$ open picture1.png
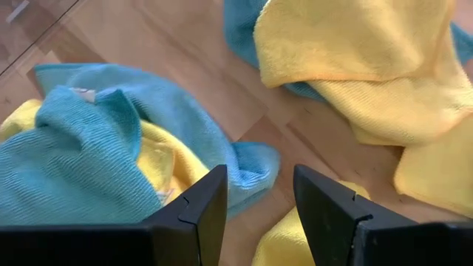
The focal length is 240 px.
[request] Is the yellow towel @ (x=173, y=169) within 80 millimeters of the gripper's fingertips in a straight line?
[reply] Nope.
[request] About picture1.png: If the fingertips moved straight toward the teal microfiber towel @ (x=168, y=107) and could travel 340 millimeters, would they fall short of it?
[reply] Nope.
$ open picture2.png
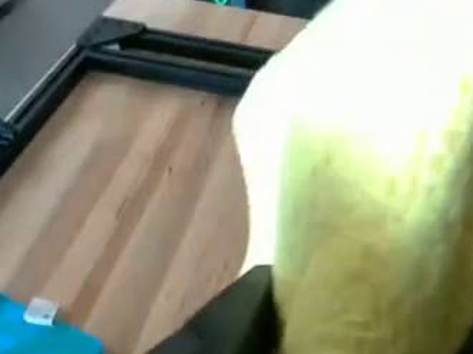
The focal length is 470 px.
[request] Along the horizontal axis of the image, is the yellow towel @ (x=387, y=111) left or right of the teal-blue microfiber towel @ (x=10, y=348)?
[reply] Right.
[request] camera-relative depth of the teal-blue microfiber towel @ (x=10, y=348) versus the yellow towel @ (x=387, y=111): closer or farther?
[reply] Farther.
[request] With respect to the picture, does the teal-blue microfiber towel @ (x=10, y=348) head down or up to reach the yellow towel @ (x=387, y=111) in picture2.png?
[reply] Up.
